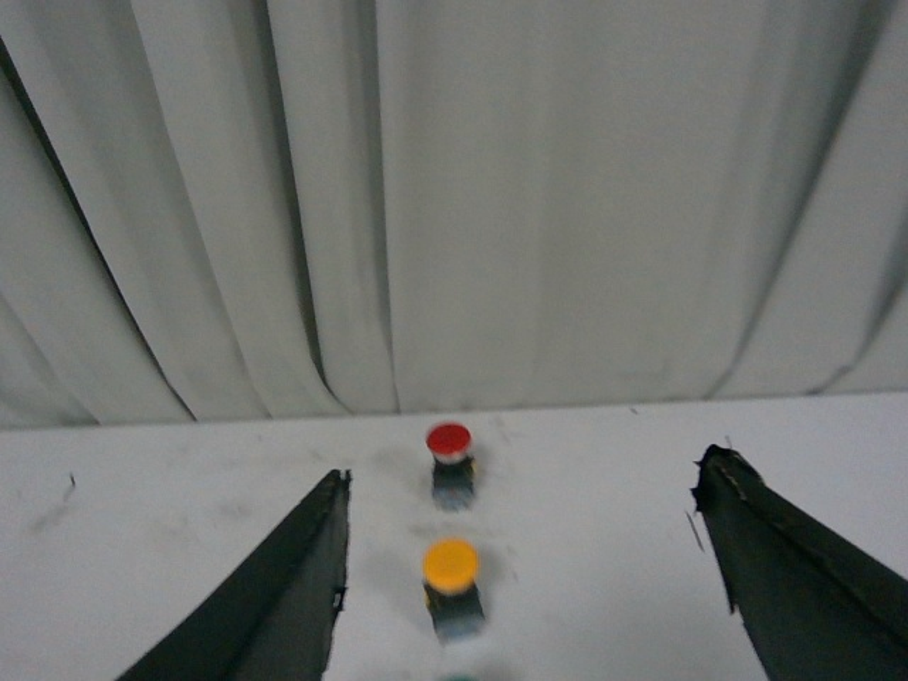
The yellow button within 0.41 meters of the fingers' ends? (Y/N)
Y
